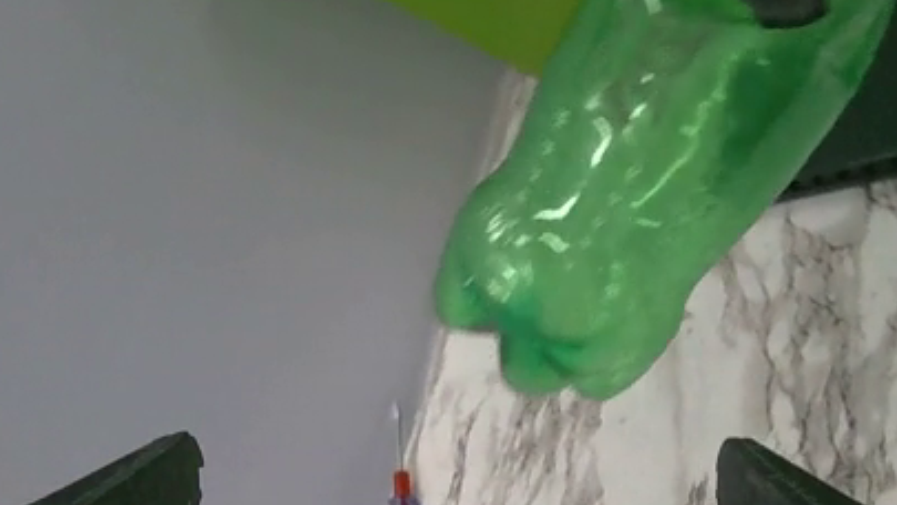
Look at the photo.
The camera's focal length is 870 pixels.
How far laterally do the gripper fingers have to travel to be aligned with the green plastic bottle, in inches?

right: 1.7

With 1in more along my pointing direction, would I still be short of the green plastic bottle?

yes

